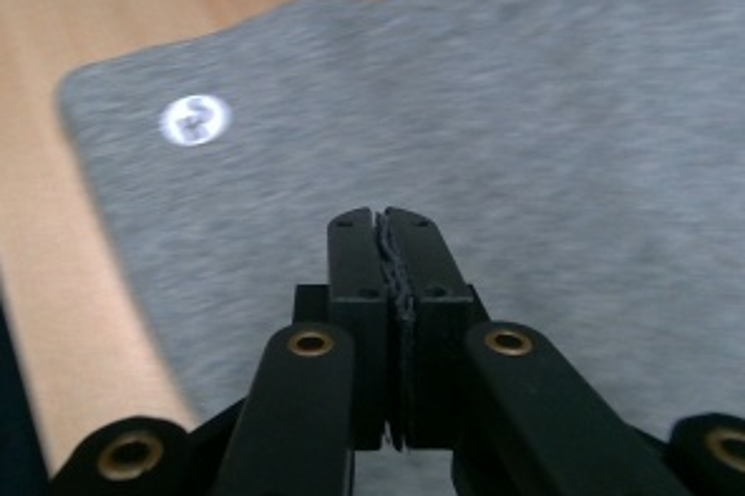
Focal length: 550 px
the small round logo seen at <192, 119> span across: 2.0 centimetres.
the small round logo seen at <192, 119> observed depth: 15.5 centimetres.
